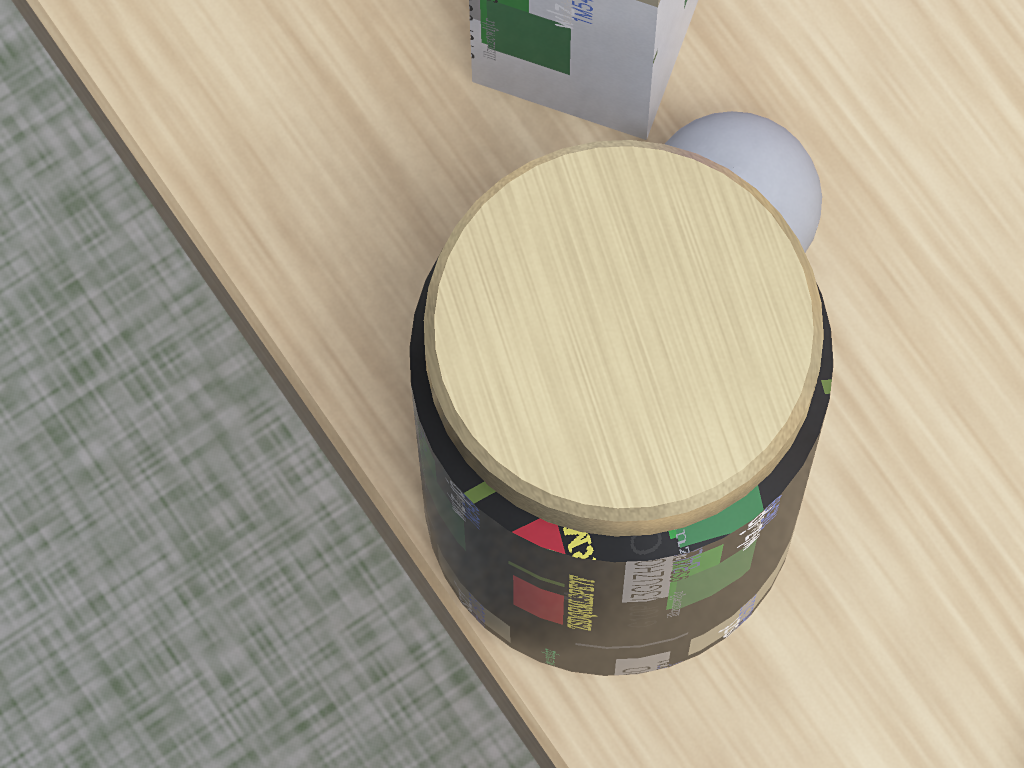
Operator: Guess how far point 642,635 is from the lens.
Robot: Around 76.7 cm.
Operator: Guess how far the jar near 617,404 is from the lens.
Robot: Around 69.3 cm.
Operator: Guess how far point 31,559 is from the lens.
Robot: Around 162.1 cm.
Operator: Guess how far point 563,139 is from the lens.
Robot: Around 84.4 cm.
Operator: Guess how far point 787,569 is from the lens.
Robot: Around 81.5 cm.
